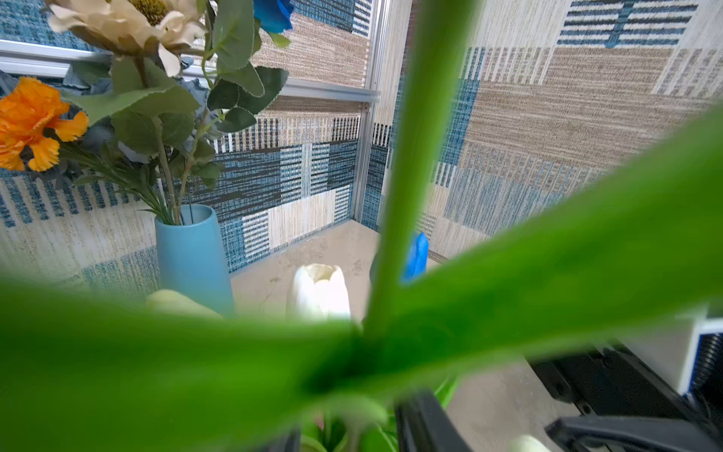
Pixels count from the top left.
Q: What is the distance between the camera and the spot at (325, 97)? Reply in plain English.
A: Its depth is about 58.5 centimeters.
Q: depth from camera for the spot at (361, 39)
Reply in plain English.
A: It's 68.2 centimeters away.
Q: At what distance from the camera does the spot at (124, 82) appear? Reply in plain English.
A: Around 17.2 centimeters.
Q: How much is the distance from the spot at (124, 82) to the spot at (177, 95)? Reply in plain English.
A: ~3.3 centimeters
Q: Which object has the greater depth, the spot at (177, 95) or the spot at (151, 261)? Reply in plain English.
A: It would be the spot at (151, 261).
